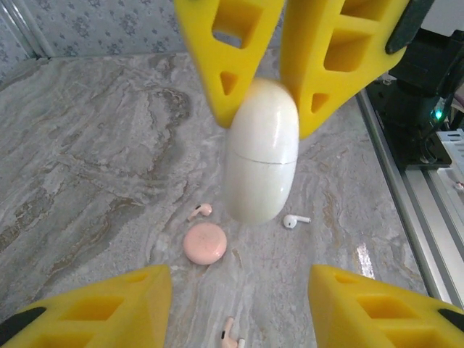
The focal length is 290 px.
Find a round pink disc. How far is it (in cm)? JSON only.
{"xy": [205, 241], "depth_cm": 31.7}
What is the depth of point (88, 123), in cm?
49.1
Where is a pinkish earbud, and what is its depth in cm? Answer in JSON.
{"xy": [205, 209], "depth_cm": 35.5}
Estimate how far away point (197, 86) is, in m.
0.539
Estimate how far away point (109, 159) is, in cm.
43.4
